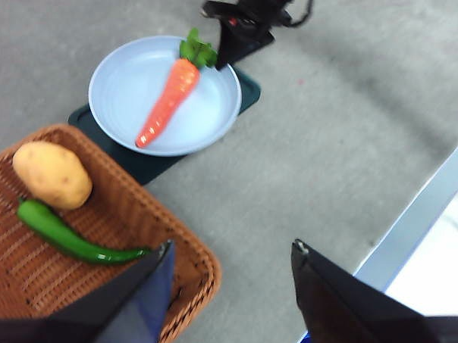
Along the approach direction, how far is the green pepper @ <70, 235> past the fingertips, in mm? Write numbers in words.
two hundred twenty-one millimetres
Lateral shift needed to align the end effector with the green pepper @ <70, 235>, in mm? Write numbers in words.
one hundred eighty millimetres left
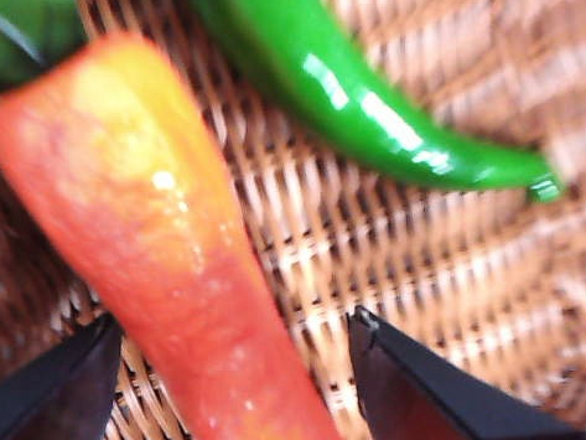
Along the approach direction, how far is the basket @ <426, 250> past the fingertips, in mm? Write numbers in words.
thirty millimetres
Lateral shift needed to align the end effector with the basket @ <426, 250>, in mm? Write numbers in words.
fifty-three millimetres right
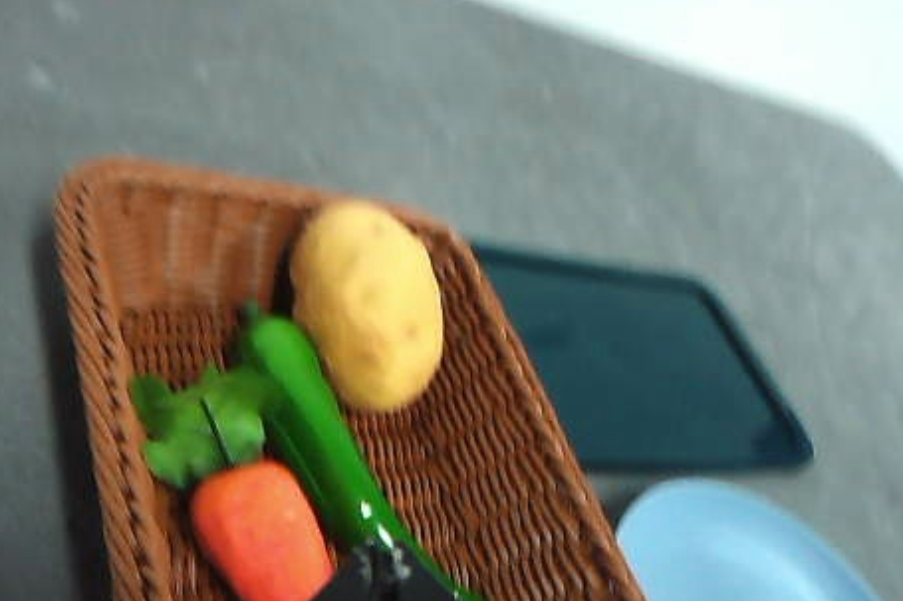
Along the approach direction, how far is the long green vegetable @ <322, 431> past the fingertips, in mm? Write numbers in words.
two hundred eight millimetres
Lateral shift needed to align the end effector with the long green vegetable @ <322, 431>, in mm? Write numbers in words.
twenty-four millimetres left
